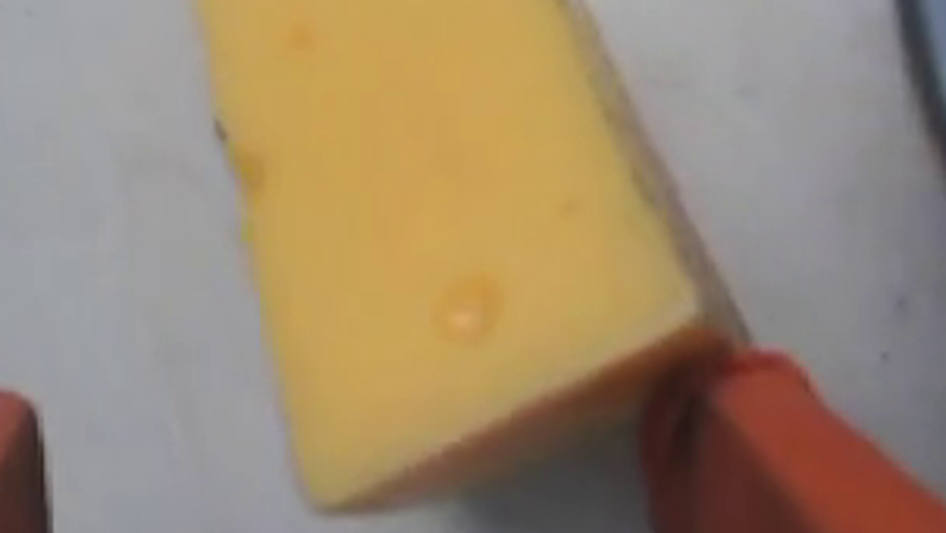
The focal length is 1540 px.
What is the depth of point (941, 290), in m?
0.15
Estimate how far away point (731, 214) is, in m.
0.15
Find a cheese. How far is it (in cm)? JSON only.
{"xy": [480, 274], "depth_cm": 10.8}
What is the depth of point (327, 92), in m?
0.12
